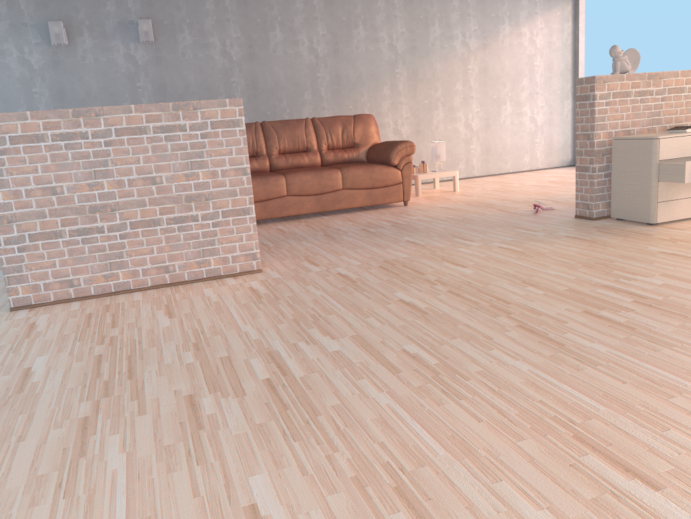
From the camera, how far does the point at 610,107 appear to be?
14.5 feet

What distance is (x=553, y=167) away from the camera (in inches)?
343

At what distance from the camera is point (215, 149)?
11.5 ft

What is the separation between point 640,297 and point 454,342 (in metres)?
0.97

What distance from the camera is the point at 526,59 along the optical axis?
8.24 m

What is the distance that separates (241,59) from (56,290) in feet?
14.5

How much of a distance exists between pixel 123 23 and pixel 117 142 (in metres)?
3.87

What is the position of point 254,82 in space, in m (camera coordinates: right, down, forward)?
(-1.07, -2.09, 7.08)

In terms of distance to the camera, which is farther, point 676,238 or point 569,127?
point 569,127

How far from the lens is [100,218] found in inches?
133

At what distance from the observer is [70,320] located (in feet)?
9.96

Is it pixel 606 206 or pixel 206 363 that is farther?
pixel 606 206

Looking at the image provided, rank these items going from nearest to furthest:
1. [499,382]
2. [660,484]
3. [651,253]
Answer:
[660,484]
[499,382]
[651,253]

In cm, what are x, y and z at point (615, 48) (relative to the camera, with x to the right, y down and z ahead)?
(199, -155, 441)

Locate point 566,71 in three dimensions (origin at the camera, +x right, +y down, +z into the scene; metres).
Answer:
(3.13, -2.66, 8.49)

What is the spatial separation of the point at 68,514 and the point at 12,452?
448mm

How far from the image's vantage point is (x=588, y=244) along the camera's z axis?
376 centimetres

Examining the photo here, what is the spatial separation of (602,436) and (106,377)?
1716 mm

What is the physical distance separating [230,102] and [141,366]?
69.9 inches

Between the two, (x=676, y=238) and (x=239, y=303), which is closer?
(x=239, y=303)

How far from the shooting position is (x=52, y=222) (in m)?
3.30

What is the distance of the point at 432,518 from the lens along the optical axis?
4.30 feet

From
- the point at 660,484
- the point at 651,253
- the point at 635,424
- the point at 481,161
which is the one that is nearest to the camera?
the point at 660,484
